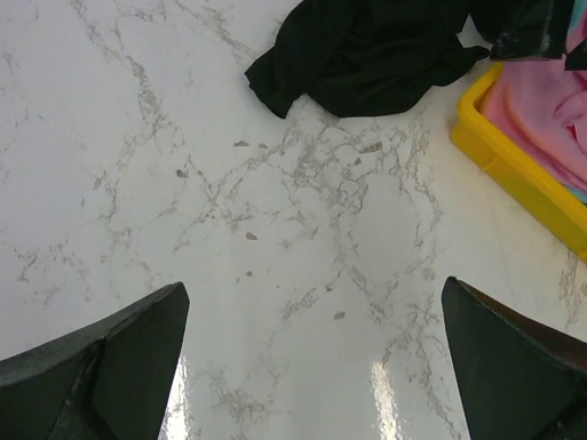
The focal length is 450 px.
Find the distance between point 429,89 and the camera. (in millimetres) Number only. 471
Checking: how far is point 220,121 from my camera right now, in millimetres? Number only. 436
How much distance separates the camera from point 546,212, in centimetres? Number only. 41.4
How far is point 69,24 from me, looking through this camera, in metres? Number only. 0.454
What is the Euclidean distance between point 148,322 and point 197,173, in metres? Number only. 0.311
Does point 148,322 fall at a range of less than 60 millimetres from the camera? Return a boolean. False
